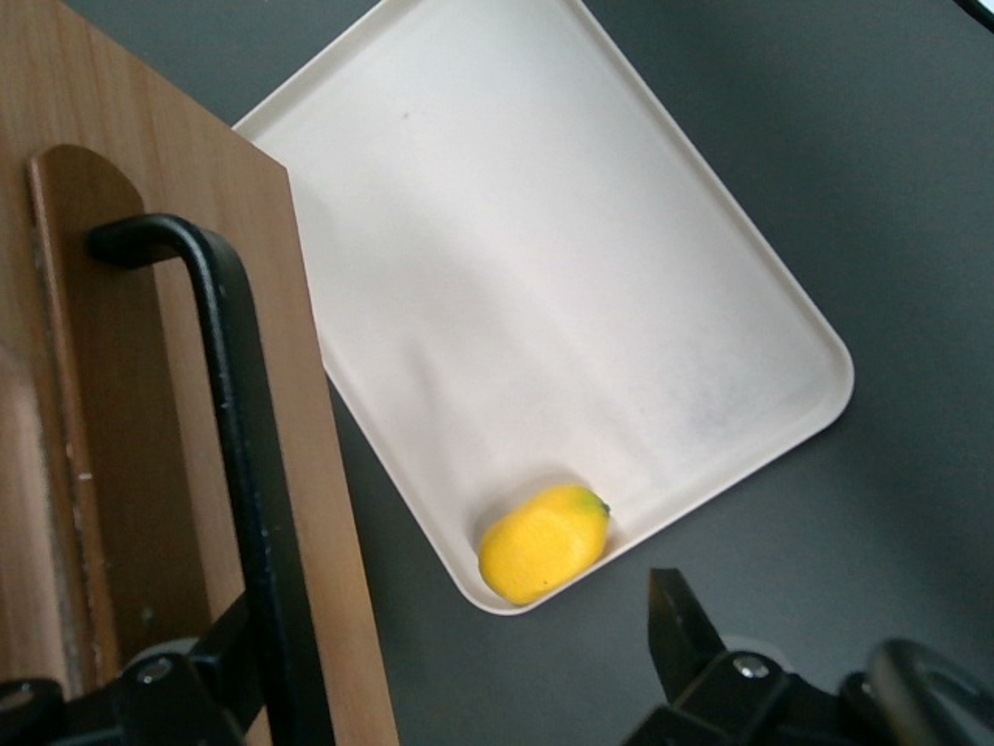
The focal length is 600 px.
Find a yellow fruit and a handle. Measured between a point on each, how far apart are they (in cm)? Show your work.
Yellow fruit: pixel (553, 535), depth ≈ 33.3 cm
Handle: pixel (146, 240), depth ≈ 13.3 cm
Offset in the image plane ≈ 16.1 cm
Depth offset = 33.3 − 13.3 = 20.0 cm
Distance = √(offset in the image plane² + depth offset²) = √(16.1² + 20.0²) = 25.7 cm
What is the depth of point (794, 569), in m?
0.347
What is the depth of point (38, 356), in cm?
12.1
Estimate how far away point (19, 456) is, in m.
0.117
